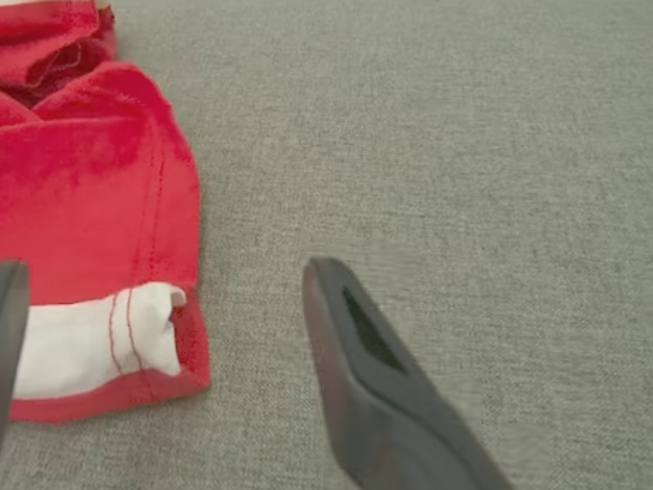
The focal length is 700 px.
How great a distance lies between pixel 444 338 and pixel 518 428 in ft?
0.094

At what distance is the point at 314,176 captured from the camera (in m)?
0.239

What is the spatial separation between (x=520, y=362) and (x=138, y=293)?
0.099 metres

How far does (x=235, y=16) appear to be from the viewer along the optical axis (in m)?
0.340

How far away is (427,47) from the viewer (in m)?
0.313

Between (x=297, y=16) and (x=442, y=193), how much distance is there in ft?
0.495

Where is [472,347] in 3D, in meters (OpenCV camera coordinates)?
(0.037, 0.026, 0.193)

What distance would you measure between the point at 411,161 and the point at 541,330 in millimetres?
75

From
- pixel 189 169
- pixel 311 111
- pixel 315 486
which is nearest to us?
pixel 315 486

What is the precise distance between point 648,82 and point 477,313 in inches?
5.77

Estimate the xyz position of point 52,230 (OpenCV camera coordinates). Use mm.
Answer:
(-84, -4, 204)

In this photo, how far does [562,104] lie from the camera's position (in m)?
0.276

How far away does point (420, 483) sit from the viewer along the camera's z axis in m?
0.076

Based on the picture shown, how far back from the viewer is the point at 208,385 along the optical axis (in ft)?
0.586

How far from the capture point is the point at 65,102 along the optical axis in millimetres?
234

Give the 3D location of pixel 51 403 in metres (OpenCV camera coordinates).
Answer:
(-0.067, 0.039, 0.162)

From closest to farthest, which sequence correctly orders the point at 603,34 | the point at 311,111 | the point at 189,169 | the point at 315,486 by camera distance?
the point at 315,486
the point at 189,169
the point at 311,111
the point at 603,34

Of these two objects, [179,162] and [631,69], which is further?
[631,69]

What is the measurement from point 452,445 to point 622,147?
8.08 inches

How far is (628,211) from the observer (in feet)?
0.766

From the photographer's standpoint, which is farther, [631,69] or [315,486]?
[631,69]

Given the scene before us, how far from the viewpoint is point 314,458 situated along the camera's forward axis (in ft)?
0.555

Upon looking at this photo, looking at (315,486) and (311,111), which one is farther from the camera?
(311,111)
